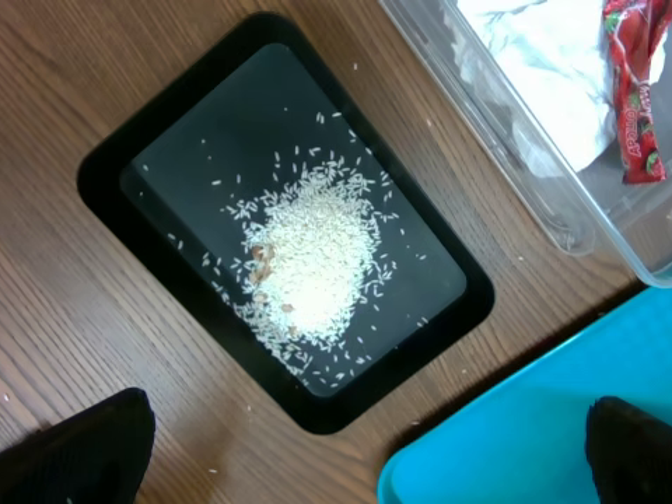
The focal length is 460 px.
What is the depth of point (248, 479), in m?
0.405
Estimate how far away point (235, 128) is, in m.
0.342
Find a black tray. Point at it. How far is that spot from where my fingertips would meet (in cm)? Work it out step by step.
Where the fingertips would meet: pixel (368, 414), depth ~ 9.5 cm
Black tray: pixel (107, 167), depth ~ 34.0 cm
Ahead = object depth - fingertip depth = 34.0 - 9.5 = 24.5 cm
Right of the fingertips ~ -19.9 cm
Down from the fingertips ~ -9.9 cm
Distance = sqrt(ahead**2 + right**2 + down**2) = sqrt(24.5**2 + (-19.9)**2 + (-9.9)**2) = 33.1 cm
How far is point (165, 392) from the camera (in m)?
0.382
